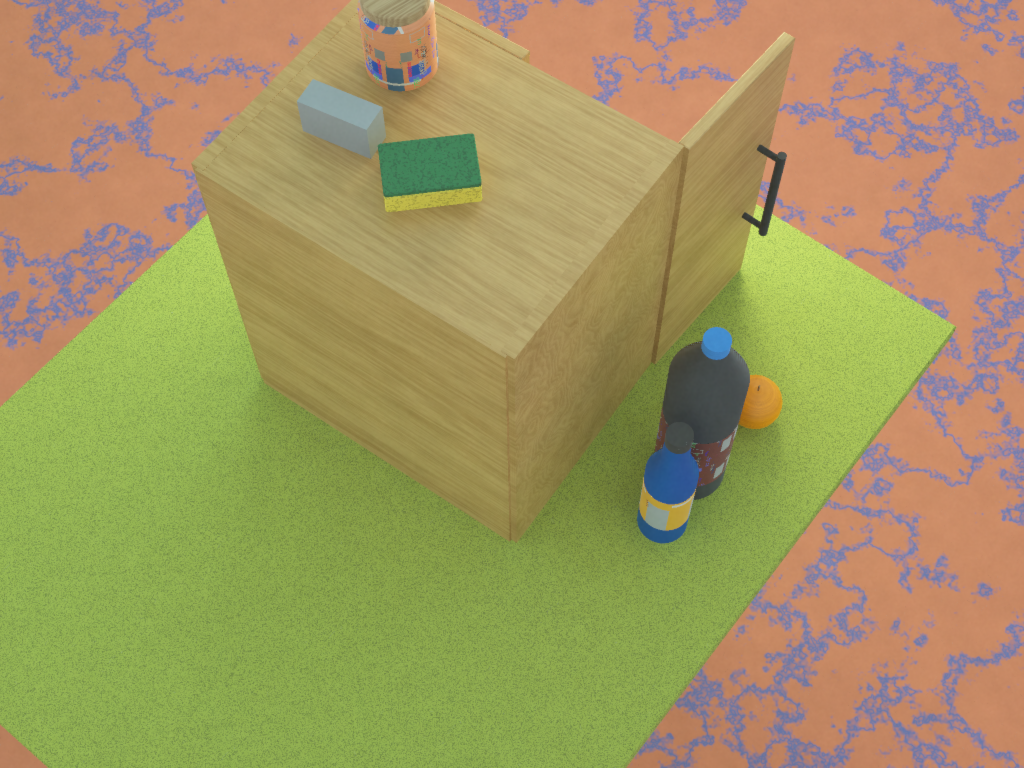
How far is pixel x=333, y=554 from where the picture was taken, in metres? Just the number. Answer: 1.76
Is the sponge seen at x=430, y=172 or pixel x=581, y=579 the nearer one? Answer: sponge seen at x=430, y=172
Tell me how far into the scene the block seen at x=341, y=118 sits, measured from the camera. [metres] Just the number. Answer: 1.45
